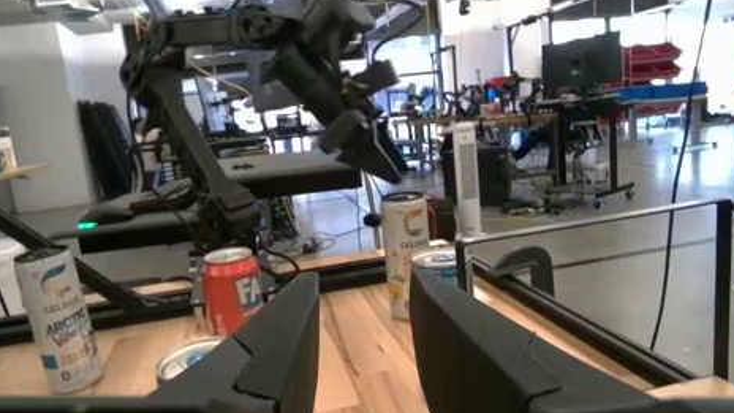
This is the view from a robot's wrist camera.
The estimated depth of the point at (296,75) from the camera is 2.0 ft.
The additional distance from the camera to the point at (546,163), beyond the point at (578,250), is 5.4 ft.
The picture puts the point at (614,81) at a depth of 14.3 ft.
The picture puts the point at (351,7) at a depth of 1.9 ft.
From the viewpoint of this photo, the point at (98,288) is 2.3 ft away.
